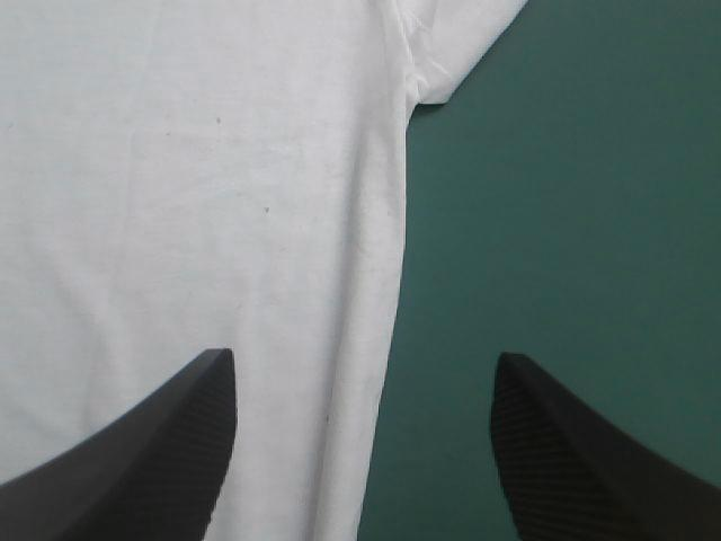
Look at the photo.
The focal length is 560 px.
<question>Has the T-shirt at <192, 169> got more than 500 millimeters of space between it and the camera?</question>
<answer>no</answer>
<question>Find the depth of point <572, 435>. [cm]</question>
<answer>8.6 centimeters</answer>
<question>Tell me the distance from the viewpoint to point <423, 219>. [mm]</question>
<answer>302 millimeters</answer>
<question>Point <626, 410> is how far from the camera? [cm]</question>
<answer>30.3 centimeters</answer>
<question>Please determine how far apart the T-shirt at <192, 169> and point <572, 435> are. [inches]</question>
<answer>9.4 inches</answer>
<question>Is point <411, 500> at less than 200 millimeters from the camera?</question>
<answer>no</answer>
